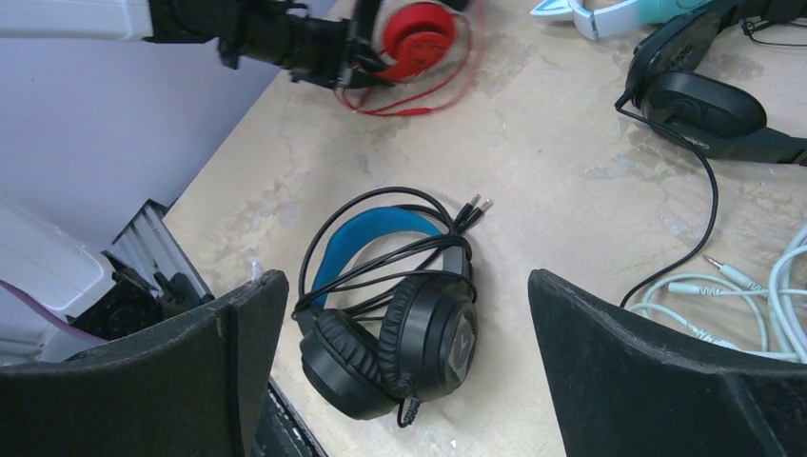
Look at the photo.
If we cropped this photo down to only its right half, would the black headset at pixel (704, 109) still be in it?
A. no
B. yes
Answer:
B
Would a gripper nudging the black headset at pixel (704, 109) straight to the image's closest side edge push it right or left?
A. left
B. right
Answer:
B
